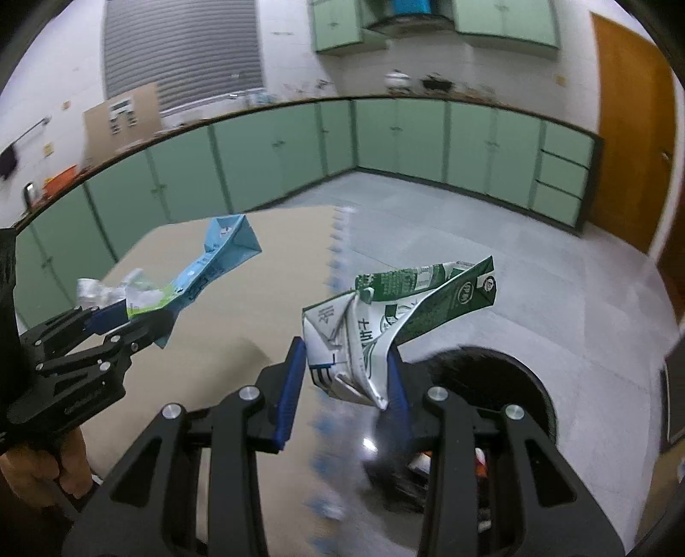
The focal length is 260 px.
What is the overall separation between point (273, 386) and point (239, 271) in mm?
328

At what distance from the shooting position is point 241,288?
34.5cm

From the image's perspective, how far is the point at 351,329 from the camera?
0.115 meters

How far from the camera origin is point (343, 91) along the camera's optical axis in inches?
97.18

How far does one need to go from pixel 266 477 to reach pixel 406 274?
189 millimetres

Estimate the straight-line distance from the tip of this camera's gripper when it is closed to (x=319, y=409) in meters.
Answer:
0.110

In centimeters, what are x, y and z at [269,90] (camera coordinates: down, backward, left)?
(-174.0, -188.5, 69.8)

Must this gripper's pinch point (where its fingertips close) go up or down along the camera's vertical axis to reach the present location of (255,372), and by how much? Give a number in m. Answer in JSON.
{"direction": "down", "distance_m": 0.056}

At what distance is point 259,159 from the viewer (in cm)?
164.4

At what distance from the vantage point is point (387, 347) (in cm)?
11.0

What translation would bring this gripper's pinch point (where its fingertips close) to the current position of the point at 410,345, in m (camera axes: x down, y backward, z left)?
(0.186, -0.720, -0.220)

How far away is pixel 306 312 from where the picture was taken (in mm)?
125

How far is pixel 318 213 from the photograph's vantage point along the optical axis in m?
0.504

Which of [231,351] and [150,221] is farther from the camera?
[150,221]

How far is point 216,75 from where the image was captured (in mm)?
1458

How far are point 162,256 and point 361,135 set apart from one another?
2222 millimetres

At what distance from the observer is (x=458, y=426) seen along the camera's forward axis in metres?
0.061

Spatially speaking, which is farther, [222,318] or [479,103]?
[479,103]

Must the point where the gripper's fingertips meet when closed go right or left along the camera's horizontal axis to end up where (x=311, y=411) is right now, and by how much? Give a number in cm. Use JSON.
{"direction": "left", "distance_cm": 3.1}

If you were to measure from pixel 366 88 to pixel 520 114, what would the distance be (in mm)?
1754

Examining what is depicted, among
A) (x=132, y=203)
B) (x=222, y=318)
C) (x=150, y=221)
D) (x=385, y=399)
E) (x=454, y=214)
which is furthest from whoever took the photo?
(x=454, y=214)

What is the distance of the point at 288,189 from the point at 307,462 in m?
2.015

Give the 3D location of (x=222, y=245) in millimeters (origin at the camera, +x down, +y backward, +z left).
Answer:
(-27, -192, 98)

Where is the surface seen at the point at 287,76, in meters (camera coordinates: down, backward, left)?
(-1.960, -1.921, 0.560)

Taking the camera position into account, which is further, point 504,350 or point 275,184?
point 275,184

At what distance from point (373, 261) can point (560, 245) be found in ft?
4.023

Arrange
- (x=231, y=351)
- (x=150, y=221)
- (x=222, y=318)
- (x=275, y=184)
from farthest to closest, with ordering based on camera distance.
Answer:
(x=275, y=184) → (x=150, y=221) → (x=222, y=318) → (x=231, y=351)
